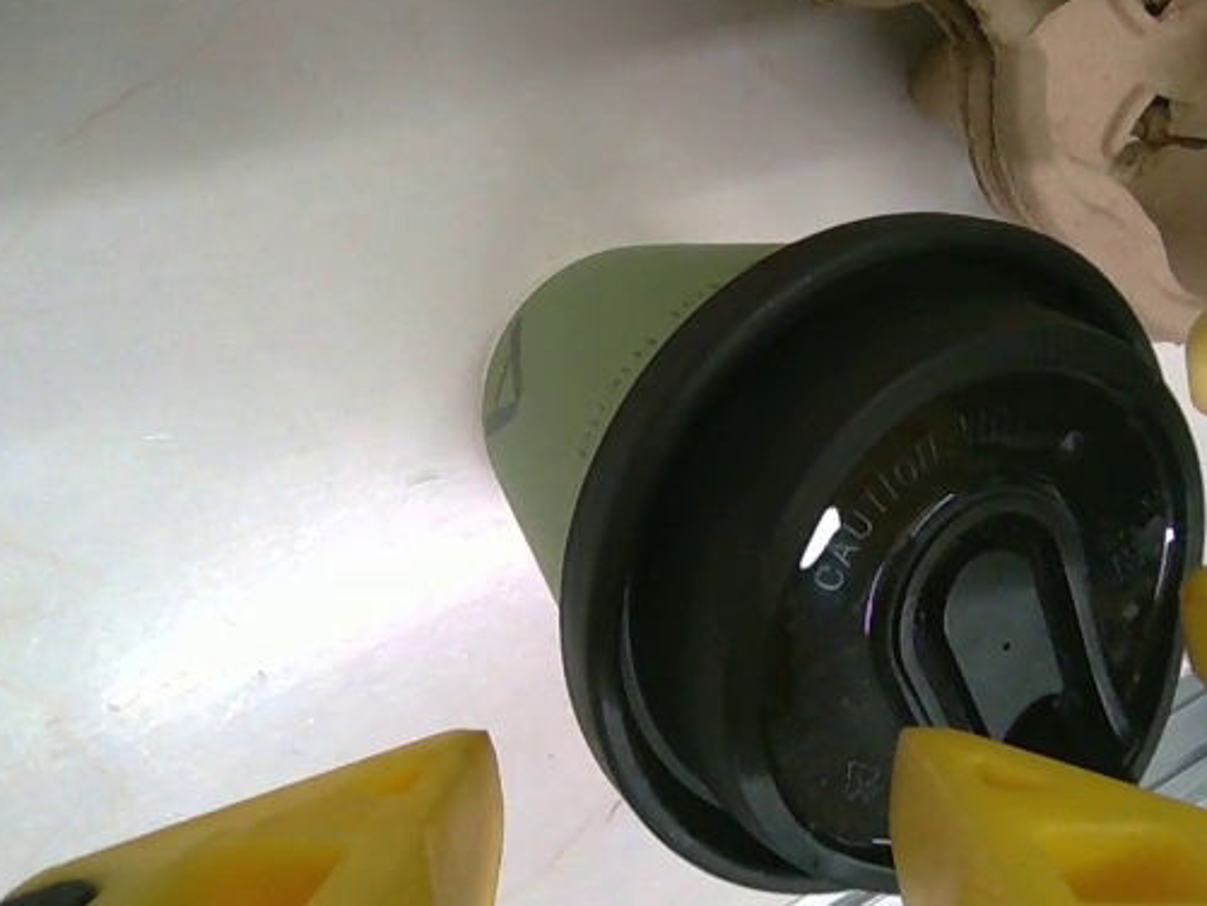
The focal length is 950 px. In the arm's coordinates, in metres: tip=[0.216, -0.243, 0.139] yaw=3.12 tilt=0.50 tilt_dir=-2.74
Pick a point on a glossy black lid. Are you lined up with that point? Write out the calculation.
Glossy black lid: pixel (707, 574)
Spot straight below the gripper: (675, 753)
Offset right in the image ≈ 0.004 m
Offset up in the image ≈ 0.019 m
Image right, in the arm's axes = (cos(yaw), sin(yaw)) = (cos(3.12), sin(3.12)) = (-1.000, 0.022)
Image up, in the arm's axes = (-sin(yaw), cos(yaw)) = (-0.022, -1.000)
Move = offset right × image right + offset up × image up = 0.004 × (-1.000, 0.022) + 0.019 × (-0.022, -1.000) = (-0.004, -0.019) m
Goal = tip + move = (0.216, -0.243) + (-0.004, -0.019) = (0.212, -0.262) m
Distance to move = √((-0.004)² + (-0.019)²) = 0.019 m
Lined up (within 0.02 m)? 0.019 < 0.02, so yes
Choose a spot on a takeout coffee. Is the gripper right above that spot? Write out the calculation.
Takeout coffee: pixel (837, 536)
Spot straight below the gripper: (675, 753)
Offset right in the image ≈ 0.016 m
Offset up in the image ≈ 0.022 m
Image right, in the arm's axes = (cos(yaw), sin(yaw)) = (cos(3.12), sin(3.12)) = (-1.000, 0.022)
Image up, in the arm's axes = (-sin(yaw), cos(yaw)) = (-0.022, -1.000)
Move = offset right × image right + offset up × image up = 0.016 × (-1.000, 0.022) + 0.022 × (-0.022, -1.000) = (-0.016, -0.022) m
Goal = tip + move = (0.216, -0.243) + (-0.016, -0.022) = (0.200, -0.265) m
Distance to move = √((-0.016)² + (-0.022)²) = 0.027 m
Lined up (within 0.02 m)? 0.027 ≥ 0.02, so no
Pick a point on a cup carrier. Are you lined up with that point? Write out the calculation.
Cup carrier: pixel (1114, 18)
Spot straight below the gripper: (675, 753)
Offset right in the image ≈ 0.164 m
Offset up in the image ≈ 0.094 m
Image right, in the arm's axes = (cos(yaw), sin(yaw)) = (cos(3.12), sin(3.12)) = (-1.000, 0.022)
Image up, in the arm's axes = (-sin(yaw), cos(yaw)) = (-0.022, -1.000)
Move = offset right × image right + offset up × image up = 0.164 × (-1.000, 0.022) + 0.094 × (-0.022, -1.000) = (-0.166, -0.090) m
Goal = tip + move = (0.216, -0.243) + (-0.166, -0.090) = (0.050, -0.333) m
Distance to move = √((-0.166)² + (-0.090)²) = 0.189 m
Lined up (within 0.02 m)? 0.189 ≥ 0.02, so no
